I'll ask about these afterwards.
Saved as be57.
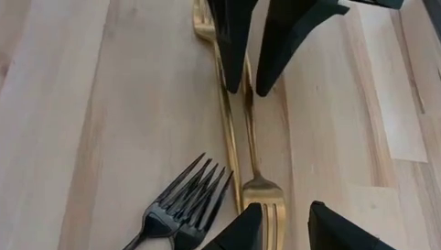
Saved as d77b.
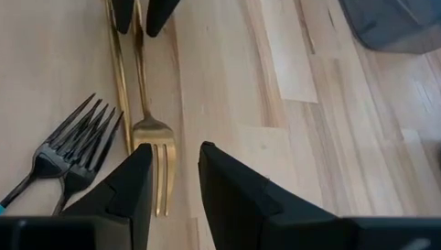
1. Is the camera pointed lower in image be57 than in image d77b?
No
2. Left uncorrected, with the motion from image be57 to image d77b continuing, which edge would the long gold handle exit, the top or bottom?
Top
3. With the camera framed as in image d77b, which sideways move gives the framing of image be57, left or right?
Left
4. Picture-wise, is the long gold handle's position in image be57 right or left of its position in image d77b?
Right
